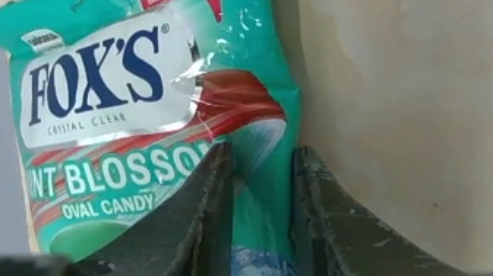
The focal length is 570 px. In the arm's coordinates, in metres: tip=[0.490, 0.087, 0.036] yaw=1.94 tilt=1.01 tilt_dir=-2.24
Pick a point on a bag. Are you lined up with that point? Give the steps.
Bag: pixel (148, 62)
Spot straight below the gripper: (265, 161)
Gap right in the picture ≈ -0.033 m
Gap up in the picture ≈ 0.026 m
Picture right, in the arm's axes = (cos(yaw), sin(yaw)) = (cos(1.94), sin(1.94)) = (-0.361, 0.933)
Picture up, in the arm's axes = (-sin(yaw), cos(yaw)) = (-0.933, -0.361)
Move = gap right · picture right + gap up · picture up = -0.033 · (-0.361, 0.933) + 0.026 · (-0.933, -0.361) = (-0.012, -0.040) m
Goal = tip + move = (0.490, 0.087) + (-0.012, -0.040) = (0.478, 0.047) m
Length of the move = √((-0.012)² + (-0.040)²) = 0.042 m
Lined up (within 0.02 m)? 0.042 ≥ 0.02, so no
